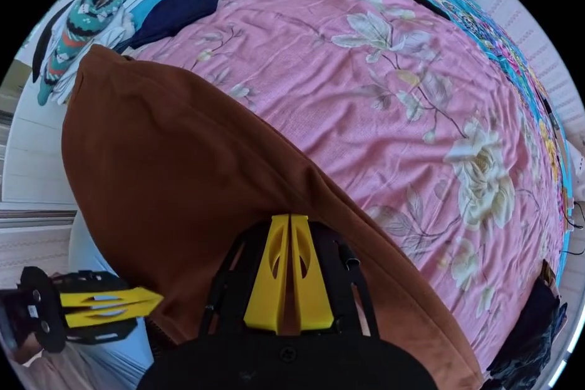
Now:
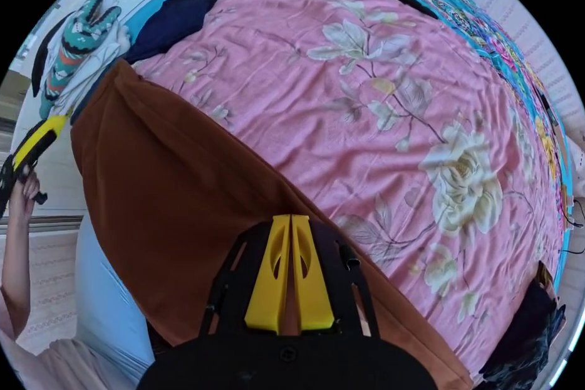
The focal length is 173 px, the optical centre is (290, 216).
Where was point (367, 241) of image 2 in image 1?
[400, 233]
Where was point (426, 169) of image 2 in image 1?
[451, 162]
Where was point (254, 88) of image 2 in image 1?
[277, 68]
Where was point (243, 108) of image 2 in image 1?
[267, 88]
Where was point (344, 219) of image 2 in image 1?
[377, 210]
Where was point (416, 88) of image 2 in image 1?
[438, 83]
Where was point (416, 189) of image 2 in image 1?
[444, 181]
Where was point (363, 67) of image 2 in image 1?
[388, 58]
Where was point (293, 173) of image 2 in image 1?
[323, 160]
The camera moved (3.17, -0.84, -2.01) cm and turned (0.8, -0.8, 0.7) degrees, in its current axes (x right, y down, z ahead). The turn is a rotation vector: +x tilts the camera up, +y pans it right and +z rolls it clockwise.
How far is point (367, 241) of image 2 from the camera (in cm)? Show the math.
Same point in image 1: (400, 233)
Lens distortion: too large to triangulate
Depth ≈ 17.2 cm
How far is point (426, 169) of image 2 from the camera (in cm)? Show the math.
Same point in image 1: (451, 162)
Lens distortion: too large to triangulate
Depth ≈ 16.7 cm
